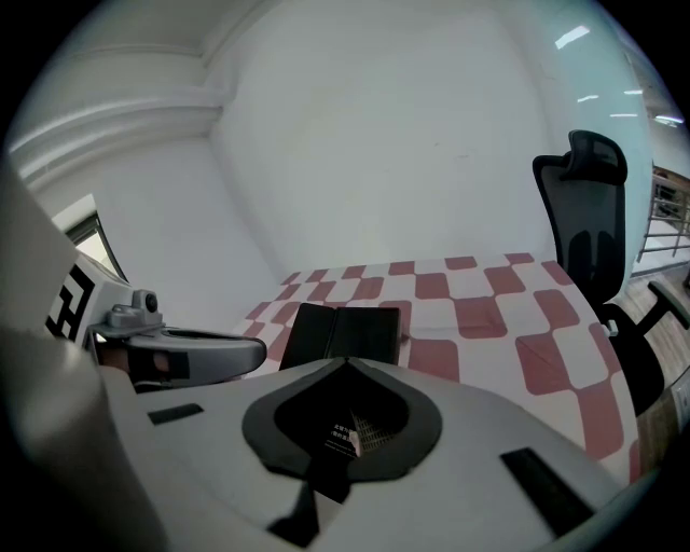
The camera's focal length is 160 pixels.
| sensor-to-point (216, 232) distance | 109.6 cm |
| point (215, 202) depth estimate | 107.4 cm |
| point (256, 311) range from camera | 46.8 cm |
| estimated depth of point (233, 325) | 117.6 cm |
